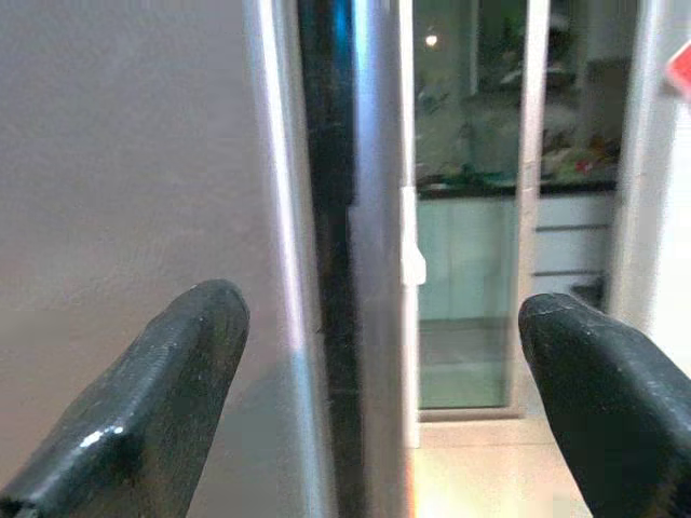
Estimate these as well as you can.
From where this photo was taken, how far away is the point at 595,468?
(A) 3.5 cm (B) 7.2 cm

B

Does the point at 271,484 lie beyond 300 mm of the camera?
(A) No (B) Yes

A

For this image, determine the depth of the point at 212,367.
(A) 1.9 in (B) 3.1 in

B

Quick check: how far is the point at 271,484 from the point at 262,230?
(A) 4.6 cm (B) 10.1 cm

B

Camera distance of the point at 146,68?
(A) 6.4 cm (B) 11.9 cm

B

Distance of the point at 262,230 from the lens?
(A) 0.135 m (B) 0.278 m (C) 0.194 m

A

